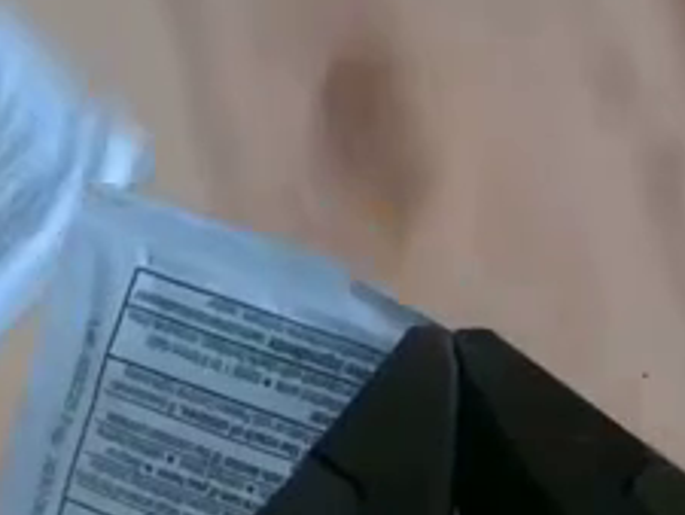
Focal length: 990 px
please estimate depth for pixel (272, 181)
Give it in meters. 0.177 m.
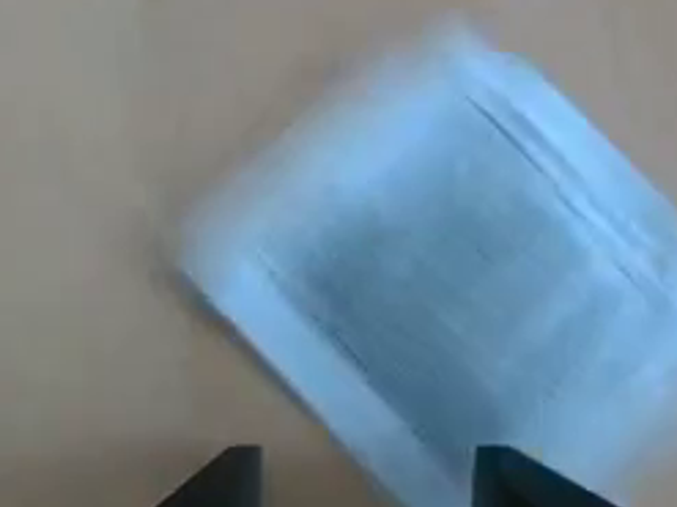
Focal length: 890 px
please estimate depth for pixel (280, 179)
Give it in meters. 0.112 m.
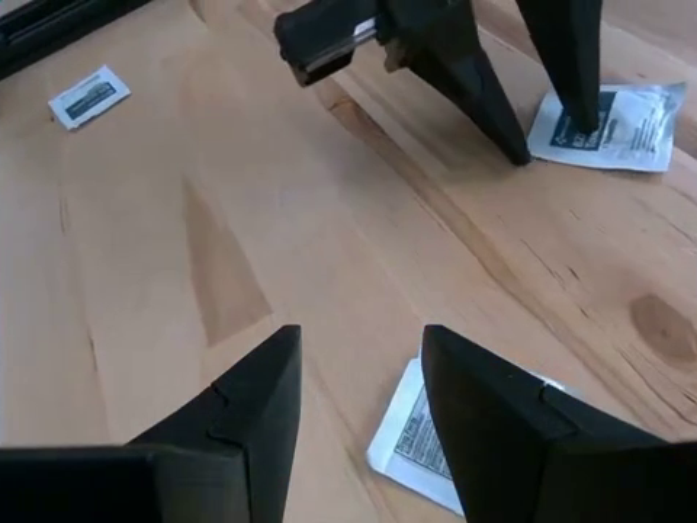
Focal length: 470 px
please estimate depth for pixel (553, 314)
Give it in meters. 0.174 m.
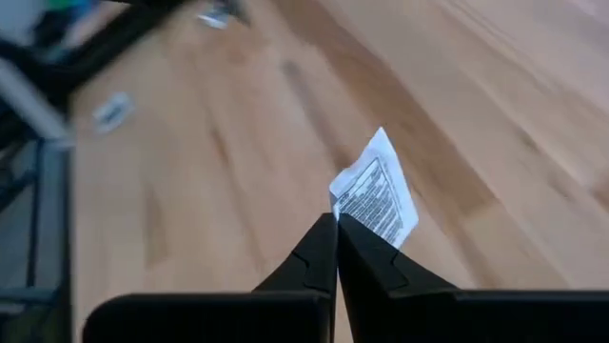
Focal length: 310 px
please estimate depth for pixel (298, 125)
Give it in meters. 0.293 m.
